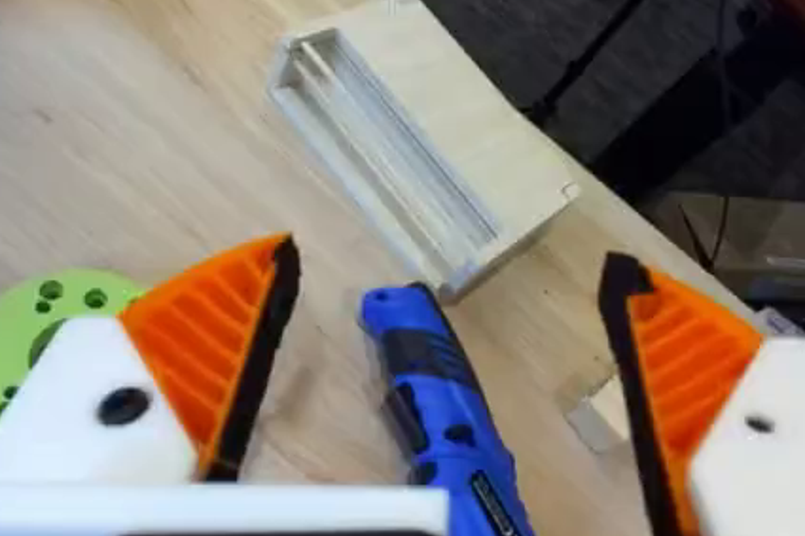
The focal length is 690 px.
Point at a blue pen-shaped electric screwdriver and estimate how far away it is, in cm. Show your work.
Pixel: (461, 461)
Opposite edges: (406, 450), (492, 419)
Apparent span = √((492 − 406)² + (450 − 419)²) = 91 px
Physical span ≈ 4.6 cm
Distance = focal length × physical span ÷ apparent span = 690 × 4.6 ÷ 91 = 34.9 cm
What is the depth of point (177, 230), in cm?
38.0
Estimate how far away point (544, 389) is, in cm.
42.6
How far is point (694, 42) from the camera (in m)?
2.450
